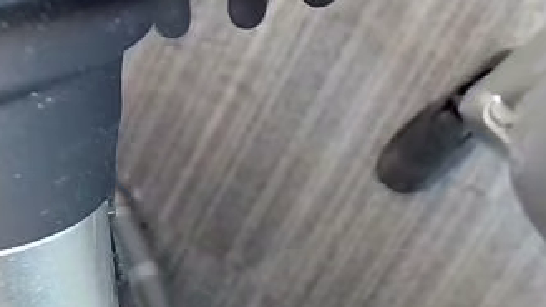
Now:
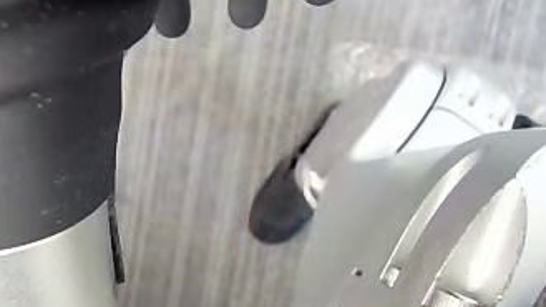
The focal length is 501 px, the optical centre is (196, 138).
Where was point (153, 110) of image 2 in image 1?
[307, 10]
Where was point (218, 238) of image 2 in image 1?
[328, 158]
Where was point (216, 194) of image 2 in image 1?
[342, 114]
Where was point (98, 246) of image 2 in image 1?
on the gripper
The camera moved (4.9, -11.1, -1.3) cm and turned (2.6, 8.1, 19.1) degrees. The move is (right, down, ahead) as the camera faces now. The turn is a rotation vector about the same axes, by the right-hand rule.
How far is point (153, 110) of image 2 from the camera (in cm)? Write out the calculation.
In image 1: (307, 10)
Lens distortion: small
Without the rotation = (307, 10) rotated by (-2.6, -8.1, -19.1) degrees = (192, 18)
Disparity in y = 18 - 110 = -92 px
Pixels from centre = 18 - 138 = -120 px
Depth = (focal length · move down - pixels from centre · move ahead) / disparity = (501 · (-11.1) - (-120) · (-1.3)) / (-92) = (-5561.1 - 156) / (-92) = -5717.1 / (-92) = 62.1 cm
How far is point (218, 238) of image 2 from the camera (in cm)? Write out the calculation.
In image 1: (328, 158)
Lens distortion: small
Without the rotation = (328, 158) rotated by (-2.6, -8.1, -19.1) degrees = (259, 148)
Disparity in y = 148 - 238 = -90 px
Pixels from centre = 148 - 138 = 10 px
Depth = (focal length · move down - pixels from centre · move ahead) / disparity = (501 · (-11.1) - 10 · (-1.3)) / (-90) = (-5561.1 - (-13)) / (-90) = -5548.1 / (-90) = 61.6 cm
